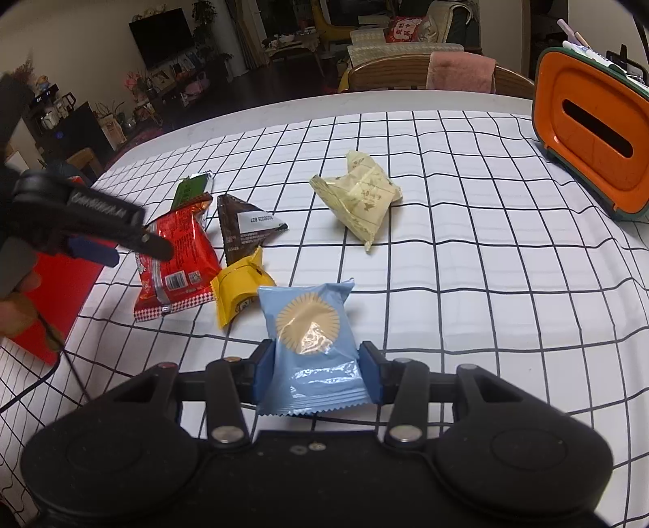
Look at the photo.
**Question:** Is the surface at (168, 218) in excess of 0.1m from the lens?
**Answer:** yes

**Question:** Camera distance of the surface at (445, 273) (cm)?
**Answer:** The camera is 21.6cm from the surface at (445, 273).

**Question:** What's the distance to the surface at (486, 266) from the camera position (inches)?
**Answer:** Approximately 8.3in.

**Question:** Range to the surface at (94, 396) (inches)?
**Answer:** 8.2in from the camera.

